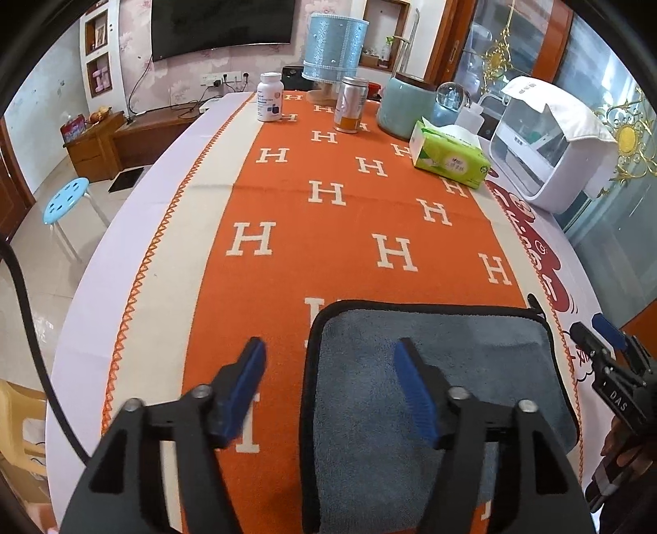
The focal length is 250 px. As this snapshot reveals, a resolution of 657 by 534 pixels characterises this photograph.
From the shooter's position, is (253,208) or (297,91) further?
(297,91)

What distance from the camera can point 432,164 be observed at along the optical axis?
14.48 inches

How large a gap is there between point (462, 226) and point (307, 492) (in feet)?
1.151

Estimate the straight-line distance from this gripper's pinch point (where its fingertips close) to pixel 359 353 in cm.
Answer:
6.2

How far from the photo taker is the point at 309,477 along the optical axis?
12.5cm

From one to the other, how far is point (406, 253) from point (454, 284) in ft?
0.210

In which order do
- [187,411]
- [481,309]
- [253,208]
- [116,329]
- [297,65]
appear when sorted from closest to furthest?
[187,411] < [116,329] < [481,309] < [253,208] < [297,65]

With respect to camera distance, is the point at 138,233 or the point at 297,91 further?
the point at 297,91

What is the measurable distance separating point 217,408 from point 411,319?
0.179 metres

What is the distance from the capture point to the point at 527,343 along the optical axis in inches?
8.14

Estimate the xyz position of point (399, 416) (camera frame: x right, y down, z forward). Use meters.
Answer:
(0.052, 0.099, 0.156)

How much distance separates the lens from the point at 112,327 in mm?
169

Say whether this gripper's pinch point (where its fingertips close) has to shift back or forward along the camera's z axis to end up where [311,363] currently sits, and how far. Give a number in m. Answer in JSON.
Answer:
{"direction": "forward", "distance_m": 0.047}

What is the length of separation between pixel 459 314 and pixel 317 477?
190 millimetres

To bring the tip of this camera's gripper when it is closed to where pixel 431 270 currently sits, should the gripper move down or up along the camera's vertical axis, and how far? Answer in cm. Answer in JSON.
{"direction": "up", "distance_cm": 4.4}

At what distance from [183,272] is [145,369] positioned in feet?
0.325

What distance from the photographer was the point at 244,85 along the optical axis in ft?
4.677

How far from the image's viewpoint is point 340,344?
0.604ft

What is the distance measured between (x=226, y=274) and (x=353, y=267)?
0.120 meters

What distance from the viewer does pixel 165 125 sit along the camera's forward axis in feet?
4.142

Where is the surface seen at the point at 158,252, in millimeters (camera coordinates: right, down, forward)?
(-177, -28, 222)

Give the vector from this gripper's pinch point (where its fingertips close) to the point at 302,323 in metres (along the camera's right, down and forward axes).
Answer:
(-0.020, 0.002, 0.074)

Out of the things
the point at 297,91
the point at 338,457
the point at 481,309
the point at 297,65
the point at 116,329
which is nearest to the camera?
the point at 338,457

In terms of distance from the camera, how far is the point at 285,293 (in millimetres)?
218

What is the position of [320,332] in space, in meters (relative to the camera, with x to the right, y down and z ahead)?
(-0.005, 0.041, 0.189)

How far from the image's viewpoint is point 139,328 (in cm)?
17.5

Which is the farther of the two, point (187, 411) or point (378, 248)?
point (378, 248)
